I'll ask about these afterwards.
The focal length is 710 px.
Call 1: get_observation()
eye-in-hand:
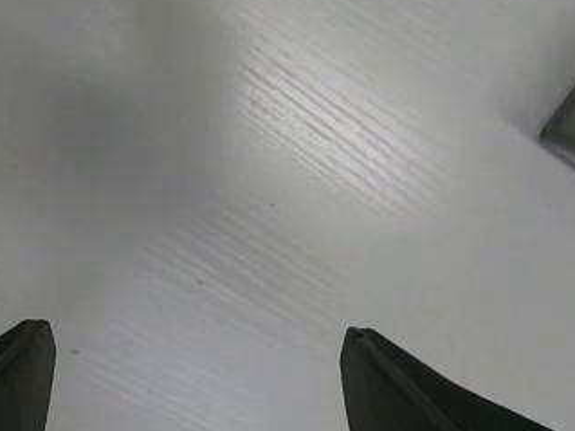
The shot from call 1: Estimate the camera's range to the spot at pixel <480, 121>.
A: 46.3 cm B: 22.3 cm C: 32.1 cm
C

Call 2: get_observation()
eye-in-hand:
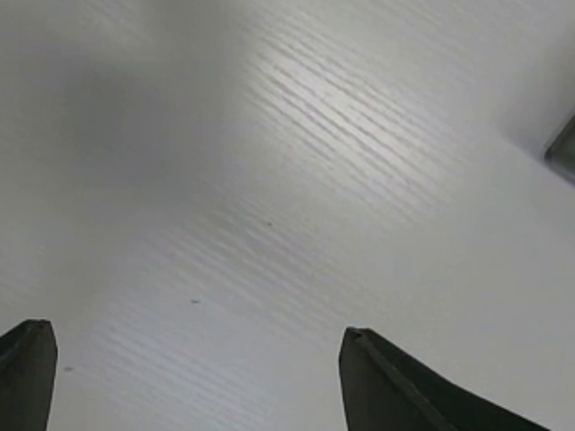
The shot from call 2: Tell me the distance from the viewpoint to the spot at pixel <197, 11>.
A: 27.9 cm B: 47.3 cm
A

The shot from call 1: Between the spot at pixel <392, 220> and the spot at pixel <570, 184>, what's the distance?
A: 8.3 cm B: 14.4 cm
A

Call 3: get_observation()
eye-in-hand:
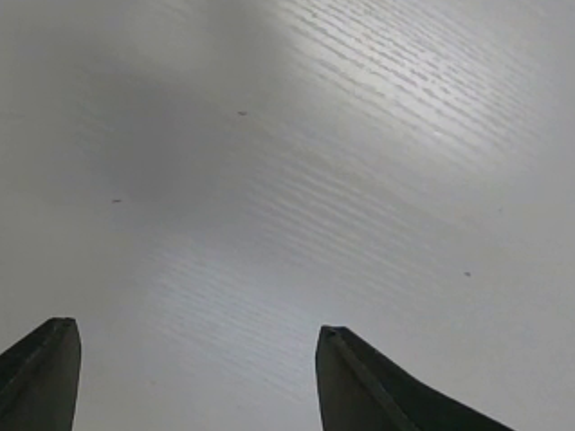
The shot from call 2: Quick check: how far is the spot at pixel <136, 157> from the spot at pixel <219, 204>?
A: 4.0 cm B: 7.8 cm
A

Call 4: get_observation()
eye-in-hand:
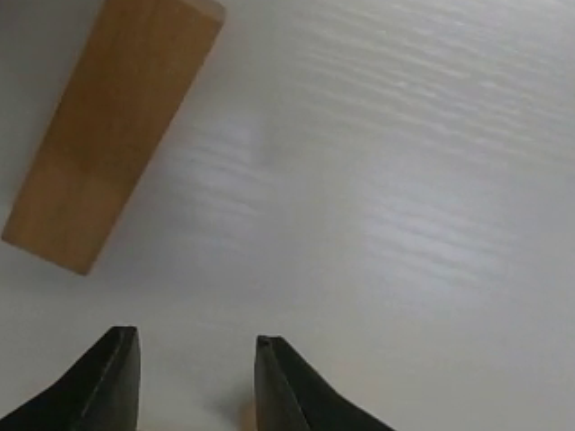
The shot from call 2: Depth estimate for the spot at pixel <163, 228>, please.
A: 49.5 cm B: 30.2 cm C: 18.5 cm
B

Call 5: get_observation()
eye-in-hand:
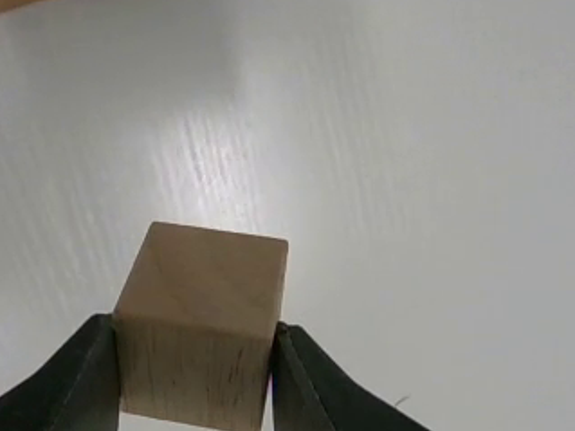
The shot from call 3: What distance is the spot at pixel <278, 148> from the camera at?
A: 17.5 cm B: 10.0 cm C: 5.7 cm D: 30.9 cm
D

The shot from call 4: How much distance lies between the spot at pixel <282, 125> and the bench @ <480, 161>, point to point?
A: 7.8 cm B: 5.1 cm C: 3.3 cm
B

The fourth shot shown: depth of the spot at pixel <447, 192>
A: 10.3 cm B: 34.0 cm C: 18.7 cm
C

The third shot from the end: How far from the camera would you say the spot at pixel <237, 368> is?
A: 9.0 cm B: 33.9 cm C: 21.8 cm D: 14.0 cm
B

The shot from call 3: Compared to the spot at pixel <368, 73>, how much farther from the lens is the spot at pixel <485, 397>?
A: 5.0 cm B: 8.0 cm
A

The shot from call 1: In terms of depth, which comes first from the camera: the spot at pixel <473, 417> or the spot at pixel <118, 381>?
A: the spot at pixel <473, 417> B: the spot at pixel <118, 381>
A

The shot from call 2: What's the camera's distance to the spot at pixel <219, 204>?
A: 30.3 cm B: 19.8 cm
A

